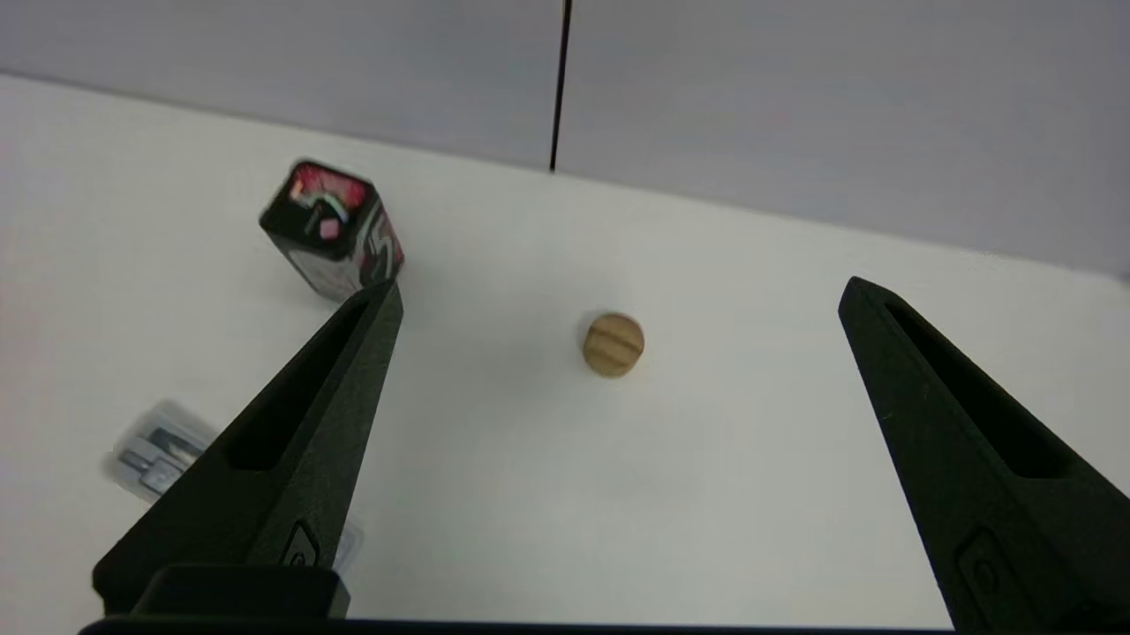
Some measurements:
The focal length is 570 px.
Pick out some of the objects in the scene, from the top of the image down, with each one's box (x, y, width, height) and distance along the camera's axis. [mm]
1. black box: [260, 160, 143, 142]; 261 mm
2. round wooden block: [583, 313, 61, 64]; 315 mm

